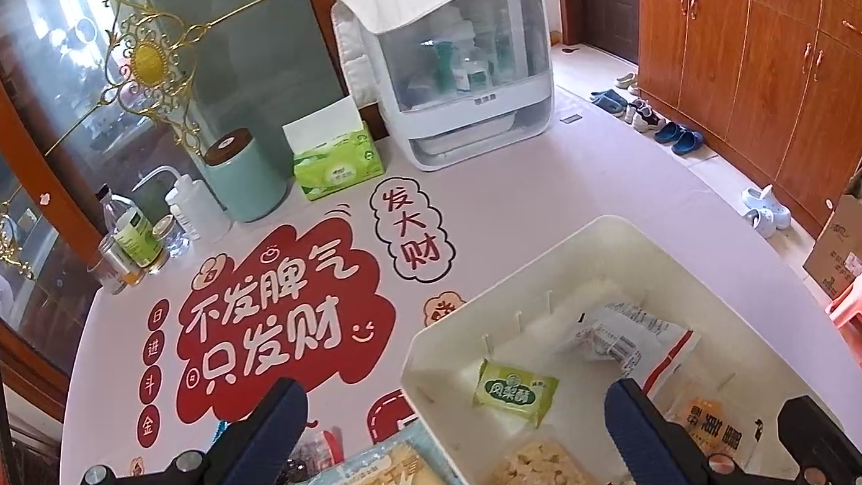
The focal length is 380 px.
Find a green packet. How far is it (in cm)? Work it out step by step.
Location: (515, 392)
Endpoints: (477, 381), (552, 404)
Size in the image = √((552 - 477)² + (404 - 381)²) = 78 px
Actual size ≈ 6.9 cm
Distance = focal length · actual size / size in the image = 380 · 6.9 / 78 = 33.6 cm
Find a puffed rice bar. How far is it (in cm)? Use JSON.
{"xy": [543, 484], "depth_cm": 24.8}
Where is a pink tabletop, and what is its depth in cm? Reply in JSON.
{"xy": [515, 192], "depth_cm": 50.2}
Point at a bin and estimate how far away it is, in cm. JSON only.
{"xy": [429, 353], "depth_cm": 30.8}
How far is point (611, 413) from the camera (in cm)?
10.5
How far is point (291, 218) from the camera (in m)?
0.56
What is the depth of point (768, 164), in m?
1.25
